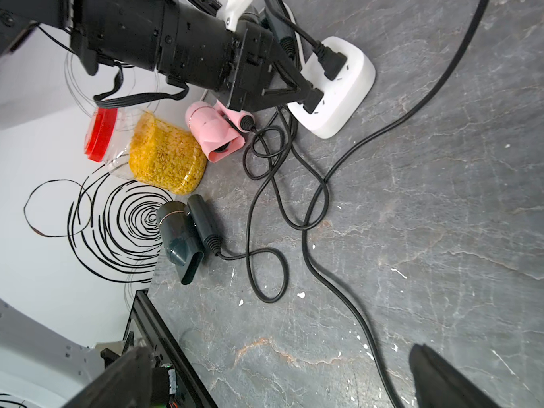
[request] how much further does the gripper need to advance to be level with the black plug at column 333, row 60
Use centimeters. Leave out the unit.
[reply] 27.8
[request] Relative to the gripper's current aim, how far over and up or down is the black plug at column 333, row 60 (centimeters)?
[reply] right: 5.6 / up: 9.2
